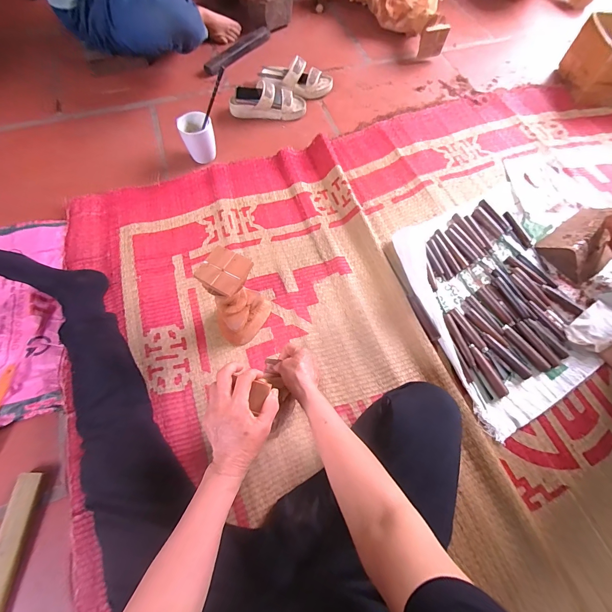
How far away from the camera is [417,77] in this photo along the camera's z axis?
1.07m

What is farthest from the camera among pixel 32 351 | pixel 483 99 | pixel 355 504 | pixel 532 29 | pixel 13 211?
pixel 532 29

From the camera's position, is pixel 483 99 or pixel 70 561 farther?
pixel 483 99

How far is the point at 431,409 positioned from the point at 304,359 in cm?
21.9

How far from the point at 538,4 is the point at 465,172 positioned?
99.1 centimetres

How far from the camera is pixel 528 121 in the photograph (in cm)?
98.5

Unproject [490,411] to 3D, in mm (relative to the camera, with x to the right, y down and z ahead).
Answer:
(361, 207, 632)

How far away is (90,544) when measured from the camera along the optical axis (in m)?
0.51

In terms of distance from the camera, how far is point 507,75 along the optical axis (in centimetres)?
109.2

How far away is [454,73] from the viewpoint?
1.09m

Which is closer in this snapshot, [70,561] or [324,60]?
[70,561]

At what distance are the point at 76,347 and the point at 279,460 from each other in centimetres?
42.1

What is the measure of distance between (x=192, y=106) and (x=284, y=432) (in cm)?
95.9

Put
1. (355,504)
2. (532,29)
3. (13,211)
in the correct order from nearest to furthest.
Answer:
(355,504), (13,211), (532,29)

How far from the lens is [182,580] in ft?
1.11

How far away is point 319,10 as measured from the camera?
1.21 meters

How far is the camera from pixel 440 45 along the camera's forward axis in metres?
1.05

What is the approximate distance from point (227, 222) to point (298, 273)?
0.23 m

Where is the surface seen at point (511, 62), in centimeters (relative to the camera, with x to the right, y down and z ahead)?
(71.1, -84.3, 111.5)

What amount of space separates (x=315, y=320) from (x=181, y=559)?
46.6 centimetres

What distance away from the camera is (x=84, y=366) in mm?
563

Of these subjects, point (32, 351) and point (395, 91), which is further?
point (395, 91)

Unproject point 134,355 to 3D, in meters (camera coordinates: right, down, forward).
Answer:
(-0.343, 0.099, 0.645)
